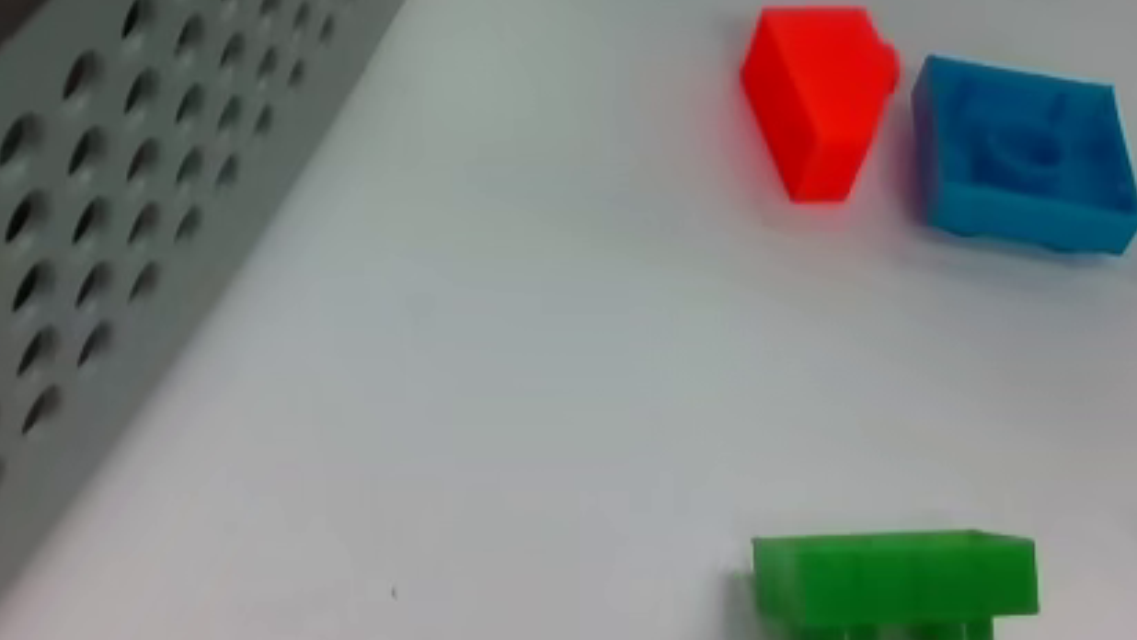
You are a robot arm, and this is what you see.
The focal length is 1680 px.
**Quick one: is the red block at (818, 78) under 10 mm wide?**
No

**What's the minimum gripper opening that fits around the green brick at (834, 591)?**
12 mm

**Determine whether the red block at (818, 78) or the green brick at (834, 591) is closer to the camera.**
The green brick

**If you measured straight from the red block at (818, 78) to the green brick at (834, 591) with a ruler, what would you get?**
95 mm

